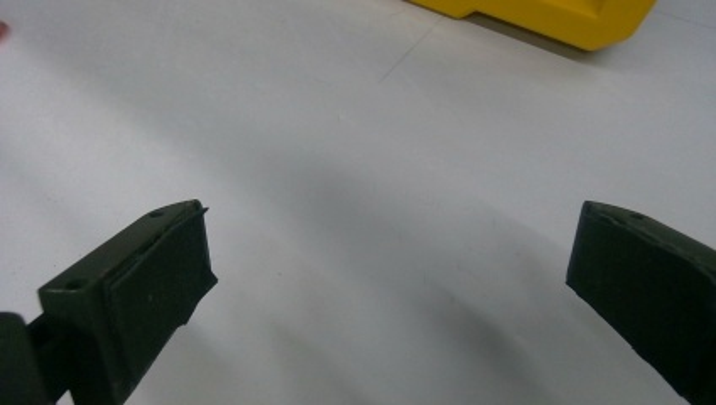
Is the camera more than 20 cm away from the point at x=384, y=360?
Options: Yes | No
No
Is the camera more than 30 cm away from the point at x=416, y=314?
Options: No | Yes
No
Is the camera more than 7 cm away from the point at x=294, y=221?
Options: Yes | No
Yes
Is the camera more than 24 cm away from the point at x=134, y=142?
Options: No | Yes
No
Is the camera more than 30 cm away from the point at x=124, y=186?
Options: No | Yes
No
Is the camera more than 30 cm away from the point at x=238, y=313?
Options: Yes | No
No
